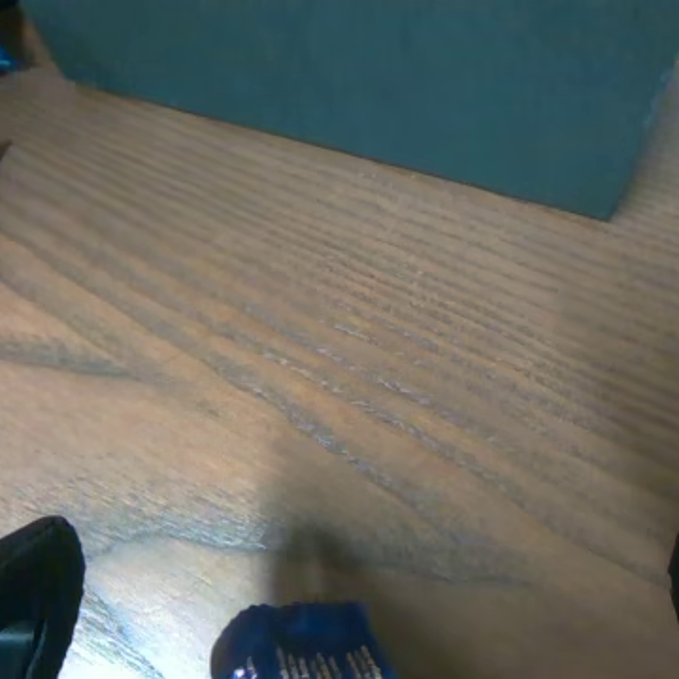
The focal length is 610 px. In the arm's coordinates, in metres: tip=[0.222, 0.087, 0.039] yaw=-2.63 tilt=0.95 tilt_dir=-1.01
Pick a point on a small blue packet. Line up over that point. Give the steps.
Small blue packet: pixel (298, 640)
Where the gripper would land: (386, 600)
Offset right in the picture ≈ -0.016 m
Offset up in the picture ≈ -0.010 m
Picture right, in the arm's axes = (cos(yaw), sin(yaw)) = (cos(-2.63), sin(-2.63)) = (-0.872, -0.490)
Picture up, in the arm's axes = (-sin(yaw), cos(yaw)) = (0.490, -0.872)
Move = offset right × picture right + offset up × picture up = -0.016 × (-0.872, -0.490) + (-0.010) × (0.490, -0.872) = (0.009, 0.017) m
Target = tip + move = (0.222, 0.087) + (0.009, 0.017) = (0.231, 0.104) m
Distance to move = √(0.009² + 0.017²) = 0.019 m
Lined up before the move (within 0.02 m)? 0.019 < 0.02, so yes
